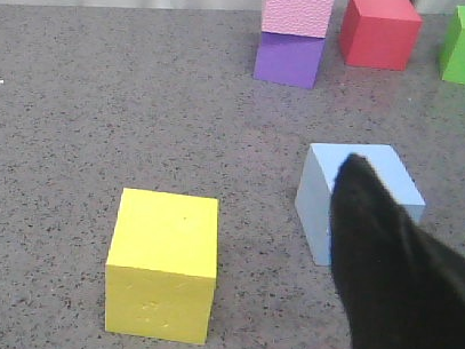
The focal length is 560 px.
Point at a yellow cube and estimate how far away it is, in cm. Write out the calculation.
Location: (163, 252)
Endpoints: (153, 337), (170, 194)
Size in the image = √((170 − 153)² + (337 − 194)²) = 144 px
Physical size ≈ 8.3 cm
Distance = focal length × physical size ÷ size in the image = 560 × 8.3 ÷ 144 = 32.3 cm
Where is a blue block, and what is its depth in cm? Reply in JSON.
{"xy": [323, 160], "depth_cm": 38.3}
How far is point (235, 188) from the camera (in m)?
0.45
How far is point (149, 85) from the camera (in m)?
0.56
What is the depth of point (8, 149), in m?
0.47
